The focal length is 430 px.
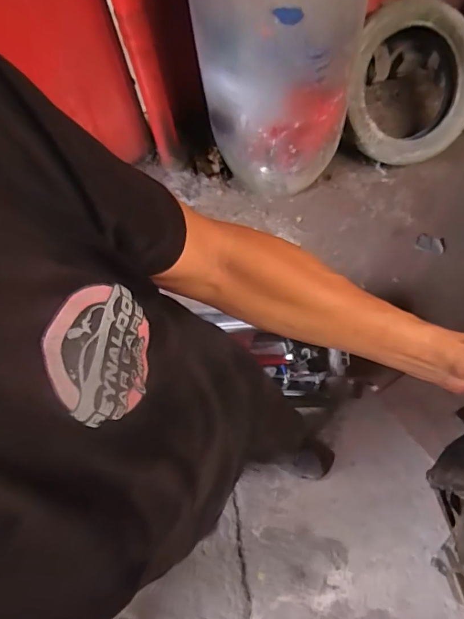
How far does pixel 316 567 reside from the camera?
3.893 feet

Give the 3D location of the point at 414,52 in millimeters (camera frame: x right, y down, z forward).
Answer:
(761, -1034, 1700)

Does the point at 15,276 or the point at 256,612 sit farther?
the point at 256,612

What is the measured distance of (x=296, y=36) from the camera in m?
1.08

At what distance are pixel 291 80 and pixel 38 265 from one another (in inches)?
45.37

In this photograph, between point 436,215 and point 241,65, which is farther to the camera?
point 436,215

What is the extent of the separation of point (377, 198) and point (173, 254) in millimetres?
1570

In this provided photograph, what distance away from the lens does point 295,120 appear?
129.0 centimetres

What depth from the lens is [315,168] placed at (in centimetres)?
152.1

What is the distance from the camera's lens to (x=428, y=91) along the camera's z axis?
180.7 centimetres

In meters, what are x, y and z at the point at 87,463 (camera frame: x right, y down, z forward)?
(-0.077, 0.089, 0.251)

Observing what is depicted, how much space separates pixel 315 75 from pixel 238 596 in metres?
1.48

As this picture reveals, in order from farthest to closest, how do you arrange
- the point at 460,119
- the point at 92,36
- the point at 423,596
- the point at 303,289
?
1. the point at 460,119
2. the point at 92,36
3. the point at 423,596
4. the point at 303,289

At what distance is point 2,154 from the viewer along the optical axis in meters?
0.22

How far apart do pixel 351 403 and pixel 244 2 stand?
1131 millimetres

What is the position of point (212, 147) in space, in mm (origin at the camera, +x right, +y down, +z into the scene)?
(-48, -609, 1721)

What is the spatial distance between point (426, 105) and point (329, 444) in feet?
5.03

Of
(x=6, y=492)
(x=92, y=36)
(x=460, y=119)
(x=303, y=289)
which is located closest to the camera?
(x=6, y=492)

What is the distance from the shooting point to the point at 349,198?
170.8 centimetres

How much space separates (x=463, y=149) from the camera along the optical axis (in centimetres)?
172.5

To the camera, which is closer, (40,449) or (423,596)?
(40,449)

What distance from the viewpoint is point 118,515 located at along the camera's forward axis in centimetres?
28.5

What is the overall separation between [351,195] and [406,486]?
3.693 ft
